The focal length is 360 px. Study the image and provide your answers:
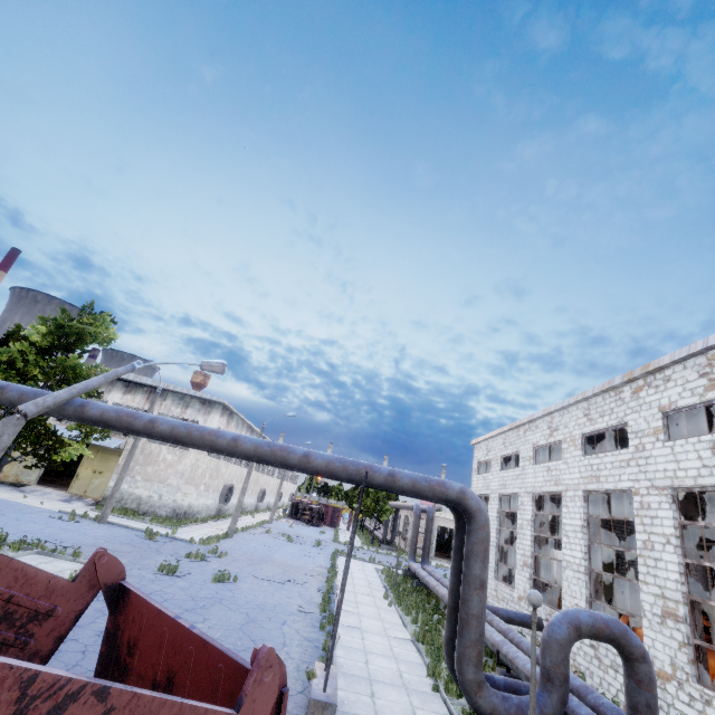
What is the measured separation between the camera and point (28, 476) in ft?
92.1

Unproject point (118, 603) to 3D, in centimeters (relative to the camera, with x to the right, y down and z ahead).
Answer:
(-298, 307, 446)

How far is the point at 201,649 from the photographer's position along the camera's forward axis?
3.53 m

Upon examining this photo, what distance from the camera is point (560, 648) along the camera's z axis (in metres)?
7.83

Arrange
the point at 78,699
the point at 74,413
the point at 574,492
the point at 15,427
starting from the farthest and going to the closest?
the point at 574,492 → the point at 74,413 → the point at 15,427 → the point at 78,699

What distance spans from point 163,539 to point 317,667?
17.0 meters

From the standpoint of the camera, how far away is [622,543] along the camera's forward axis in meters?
28.4

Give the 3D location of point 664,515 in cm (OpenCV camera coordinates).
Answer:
(1003, 517, 1169)

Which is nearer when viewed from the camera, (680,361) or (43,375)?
(680,361)

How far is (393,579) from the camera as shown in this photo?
23.2 metres

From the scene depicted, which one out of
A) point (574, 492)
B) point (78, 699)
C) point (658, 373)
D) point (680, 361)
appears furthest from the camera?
point (574, 492)

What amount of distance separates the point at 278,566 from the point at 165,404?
1767cm

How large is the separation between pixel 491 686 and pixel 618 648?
298cm

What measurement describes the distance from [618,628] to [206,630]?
10.9 metres

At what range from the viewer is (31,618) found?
3904mm

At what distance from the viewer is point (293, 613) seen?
542 inches

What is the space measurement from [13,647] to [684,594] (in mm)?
15465

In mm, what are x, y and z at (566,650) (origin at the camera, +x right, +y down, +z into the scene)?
(4589, 6425, 7832)

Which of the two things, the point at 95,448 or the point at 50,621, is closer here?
the point at 50,621

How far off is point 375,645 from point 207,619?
5.81 metres

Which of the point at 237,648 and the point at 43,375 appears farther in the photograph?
the point at 43,375

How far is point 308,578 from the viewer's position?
2008cm

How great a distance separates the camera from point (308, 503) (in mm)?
54969
